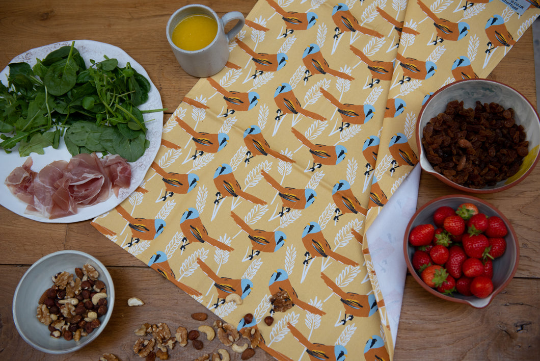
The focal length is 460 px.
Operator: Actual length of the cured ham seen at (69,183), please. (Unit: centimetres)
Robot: Looks like 16.8 centimeters.
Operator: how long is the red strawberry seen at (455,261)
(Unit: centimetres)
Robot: Maybe 4.1 centimeters.
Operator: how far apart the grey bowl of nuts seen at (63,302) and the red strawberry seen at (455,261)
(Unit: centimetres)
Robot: 52.5 centimeters
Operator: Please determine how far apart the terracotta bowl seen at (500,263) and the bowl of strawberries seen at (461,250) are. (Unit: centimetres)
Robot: Looks like 5.2 centimeters.
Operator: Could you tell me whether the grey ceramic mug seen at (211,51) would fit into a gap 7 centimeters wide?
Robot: No.
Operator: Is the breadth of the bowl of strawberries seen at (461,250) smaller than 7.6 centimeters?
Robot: No.
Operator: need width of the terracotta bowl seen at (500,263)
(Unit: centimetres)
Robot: Somewhere near 14.8 centimeters.
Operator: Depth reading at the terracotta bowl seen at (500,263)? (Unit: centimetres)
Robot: 59.1 centimeters.
